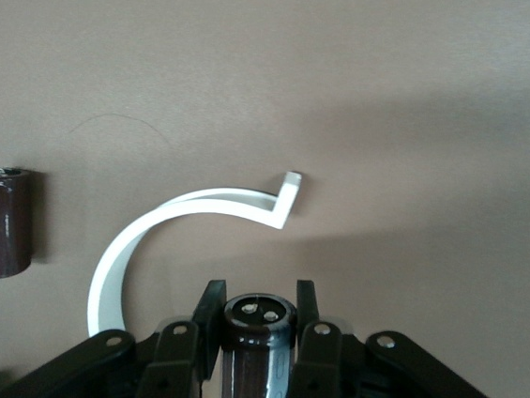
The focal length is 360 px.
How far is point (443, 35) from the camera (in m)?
0.191
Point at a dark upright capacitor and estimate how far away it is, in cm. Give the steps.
Location: (257, 337)
Edges: (221, 345), (293, 346)
Span in the image = sqrt((293 - 221)**2 + (346 - 345)**2) = 72 px
Actual span ~ 2.6 cm
Depth = focal length * actual span / span in the image = 360 * 2.6 / 72 = 13.0 cm
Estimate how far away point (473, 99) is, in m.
0.194
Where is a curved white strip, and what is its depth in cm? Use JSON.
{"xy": [168, 214], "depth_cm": 19.5}
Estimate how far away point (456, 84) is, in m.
0.194
